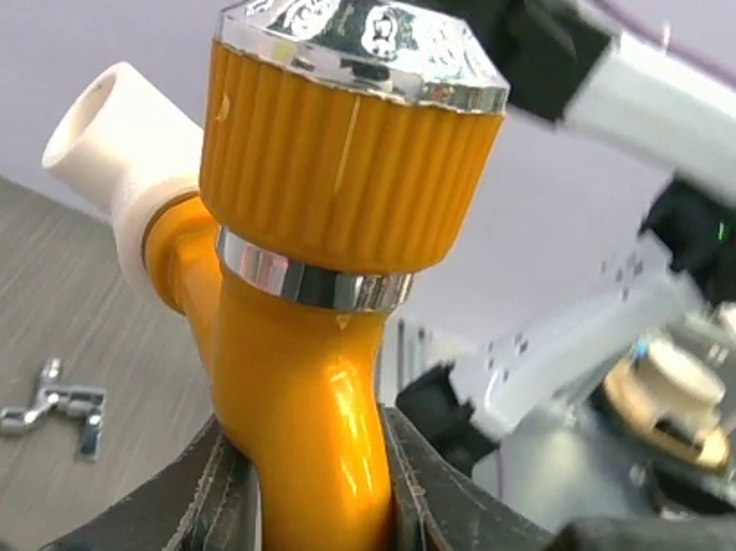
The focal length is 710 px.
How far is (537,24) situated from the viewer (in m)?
0.354

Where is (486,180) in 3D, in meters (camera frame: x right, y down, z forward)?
(0.135, -0.107, 0.828)

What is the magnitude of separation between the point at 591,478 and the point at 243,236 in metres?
0.845

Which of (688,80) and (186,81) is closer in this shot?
(688,80)

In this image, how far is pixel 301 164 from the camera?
0.086 metres

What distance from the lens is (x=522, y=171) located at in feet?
2.685

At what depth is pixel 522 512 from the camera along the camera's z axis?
743 millimetres

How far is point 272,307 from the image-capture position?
9.8 centimetres

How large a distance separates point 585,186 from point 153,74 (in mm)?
494

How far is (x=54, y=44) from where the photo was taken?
2.490 feet

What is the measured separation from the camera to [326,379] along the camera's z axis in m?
0.102

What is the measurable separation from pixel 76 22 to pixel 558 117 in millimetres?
569

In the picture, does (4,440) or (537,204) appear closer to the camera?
(4,440)

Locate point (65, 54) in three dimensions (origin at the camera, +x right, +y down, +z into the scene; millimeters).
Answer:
(-329, -239, 765)

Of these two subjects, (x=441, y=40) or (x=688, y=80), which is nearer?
(x=441, y=40)

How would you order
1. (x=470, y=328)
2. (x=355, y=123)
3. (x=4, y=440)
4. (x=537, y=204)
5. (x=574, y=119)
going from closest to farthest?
(x=355, y=123) → (x=574, y=119) → (x=4, y=440) → (x=537, y=204) → (x=470, y=328)

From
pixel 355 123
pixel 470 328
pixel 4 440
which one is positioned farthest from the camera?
pixel 470 328

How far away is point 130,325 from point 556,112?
0.474 metres

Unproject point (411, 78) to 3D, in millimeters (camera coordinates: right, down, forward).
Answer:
(5, -22, 82)

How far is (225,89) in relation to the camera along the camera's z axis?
8.8 centimetres

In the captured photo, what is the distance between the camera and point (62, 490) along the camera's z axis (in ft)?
1.686

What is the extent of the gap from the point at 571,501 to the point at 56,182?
702mm

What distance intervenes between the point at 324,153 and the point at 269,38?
1.4cm
